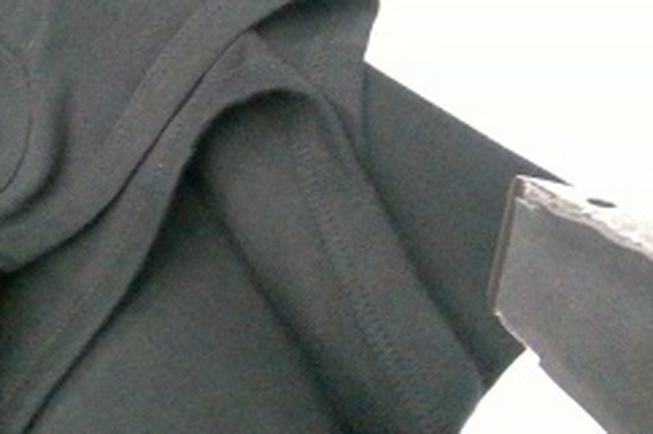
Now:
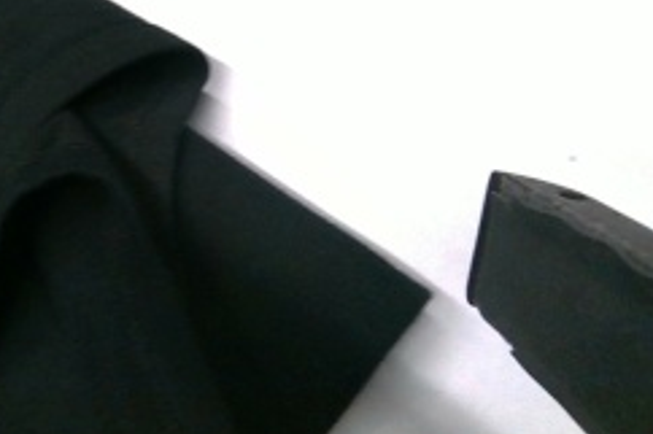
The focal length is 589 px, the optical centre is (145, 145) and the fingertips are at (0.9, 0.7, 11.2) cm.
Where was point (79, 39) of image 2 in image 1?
out of view
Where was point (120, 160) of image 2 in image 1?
[311, 82]
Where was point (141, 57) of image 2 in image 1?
out of view
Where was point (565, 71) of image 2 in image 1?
out of view
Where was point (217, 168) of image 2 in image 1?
[400, 98]
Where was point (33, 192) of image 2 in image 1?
[235, 106]
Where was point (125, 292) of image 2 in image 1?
[317, 209]
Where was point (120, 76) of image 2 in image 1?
[298, 3]
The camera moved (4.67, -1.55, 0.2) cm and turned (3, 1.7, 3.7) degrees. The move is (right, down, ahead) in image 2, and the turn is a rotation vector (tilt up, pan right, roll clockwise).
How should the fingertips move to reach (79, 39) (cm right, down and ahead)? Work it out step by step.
Match in image 1: out of view, so can't triangulate
Depth ≈ 18.1 cm
Right of the camera = (x - centre x) * depth / focal length = (79 - 145) * 18.1 / 589 = -2.0 cm
Down from the camera = (y - centre y) * depth / focal length = (39 - 145) * 18.1 / 589 = -3.3 cm
Offset = (right, down, depth) - fingertips = (-2.0, -3.3, 18.1) - (0.9, 0.7, 11.2) = (-2.9, -4.0, 6.9) cm
Between the fingers? no
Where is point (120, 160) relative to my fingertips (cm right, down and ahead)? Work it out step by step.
Match in image 1: (311, 82)
Lens distortion: small
Corrected for the turn = (311, 82) rotated by (-3, -1.7, -3.7) degrees = (288, 104)
Parallax in x = 288 - 120 = 168 px
Pixels from centre = 288 - 145 = 143 px
Depth = (focal length * move right - pixels from centre * move ahead) / parallax = (589 * 4.67 - 143 * 0.2) / 168 = (2750.63 - 28.6) / 168 = 2722.03 / 168 = 16.2 cm
Right of the camera = (x - centre x) * depth / focal length = (120 - 145) * 16.2 / 589 = -0.7 cm
Down from the camera = (y - centre y) * depth / focal length = (160 - 145) * 16.2 / 589 = 0.4 cm
Offset = (right, down, depth) - fingertips = (-0.7, 0.4, 16.2) - (0.9, 0.7, 11.2) = (-1.6, -0.3, 5.0) cm
Between the fingers? no
